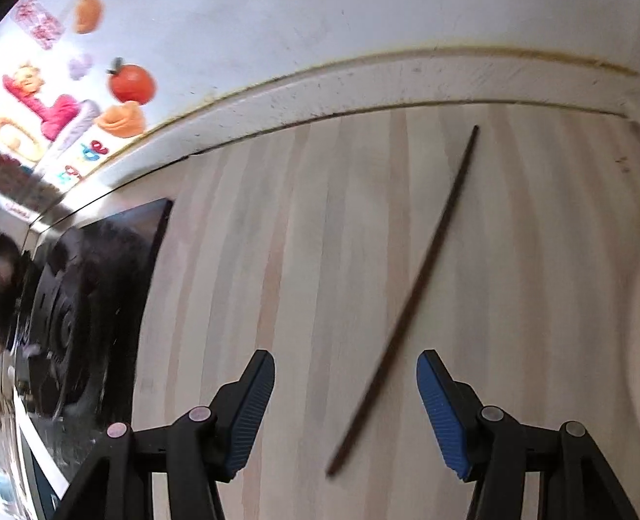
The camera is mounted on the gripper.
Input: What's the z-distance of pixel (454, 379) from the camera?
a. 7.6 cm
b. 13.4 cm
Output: b. 13.4 cm
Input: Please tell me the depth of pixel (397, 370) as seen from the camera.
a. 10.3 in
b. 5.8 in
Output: b. 5.8 in
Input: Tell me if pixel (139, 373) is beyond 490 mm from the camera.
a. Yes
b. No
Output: b. No
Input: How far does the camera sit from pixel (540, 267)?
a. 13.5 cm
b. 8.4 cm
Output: a. 13.5 cm
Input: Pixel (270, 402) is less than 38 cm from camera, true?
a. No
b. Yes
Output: b. Yes
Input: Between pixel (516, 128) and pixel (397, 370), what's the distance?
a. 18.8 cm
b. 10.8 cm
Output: a. 18.8 cm
